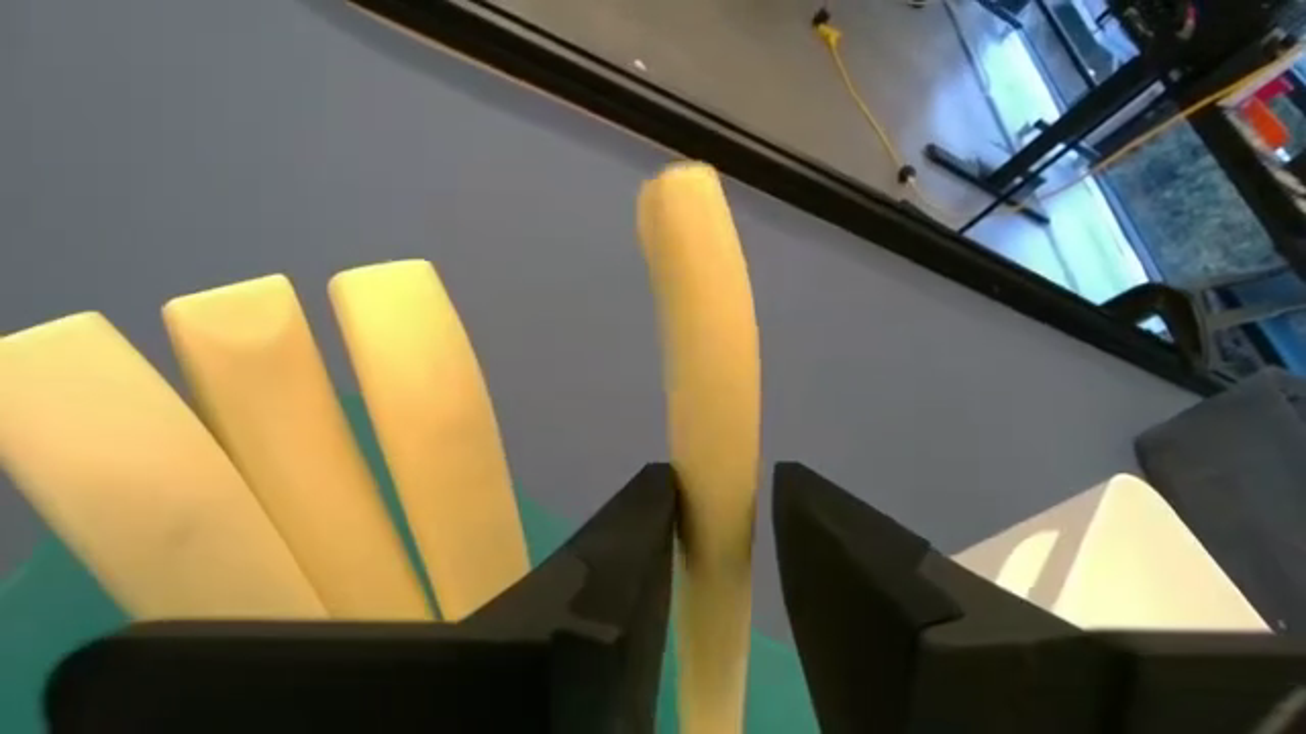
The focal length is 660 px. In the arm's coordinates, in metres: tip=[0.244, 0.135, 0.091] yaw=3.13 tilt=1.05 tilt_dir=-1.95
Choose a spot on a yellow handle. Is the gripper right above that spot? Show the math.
Yellow handle: at (700, 349)
Going straight down, the gripper lands at: (505, 619)
Offset right in the image ≈ -0.018 m (measured parallel to the ground, though from here the point appears right of the landing spot)
Offset up in the image ≈ 0.009 m
Image right, in the arm's axes = (cos(yaw), sin(yaw)) = (cos(3.13), sin(3.13)) = (-1.000, 0.012)
Image up, in the arm's axes = (-sin(yaw), cos(yaw)) = (-0.012, -1.000)
Move = offset right × image right + offset up × image up = -0.018 × (-1.000, 0.012) + 0.009 × (-0.012, -1.000) = (0.018, -0.009) m
New position = tip + move = (0.244, 0.135) + (0.018, -0.009) = (0.262, 0.126) m
Length of the move = √(0.018² + (-0.009)²) = 0.02012 m
Lined up (within 0.02 m)? 0.02012 ≥ 0.02, so no
